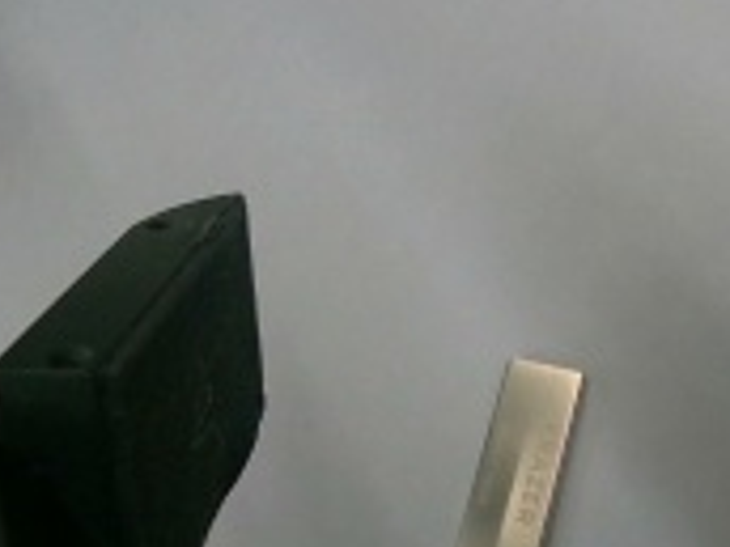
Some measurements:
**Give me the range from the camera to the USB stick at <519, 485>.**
13.6 centimetres

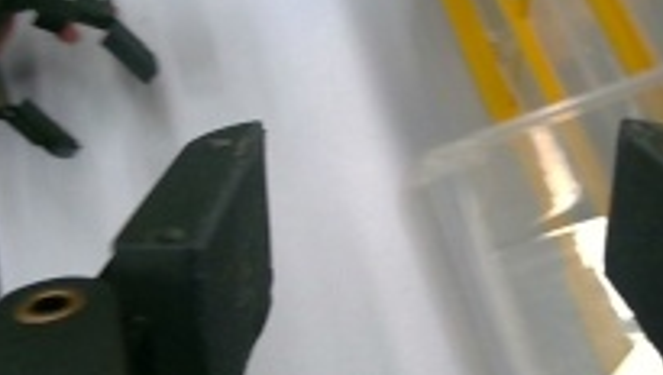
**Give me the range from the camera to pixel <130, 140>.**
49.3 centimetres

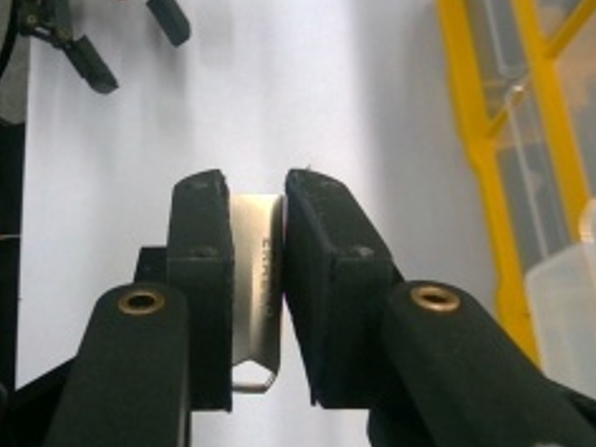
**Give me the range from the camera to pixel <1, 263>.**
39.6 centimetres

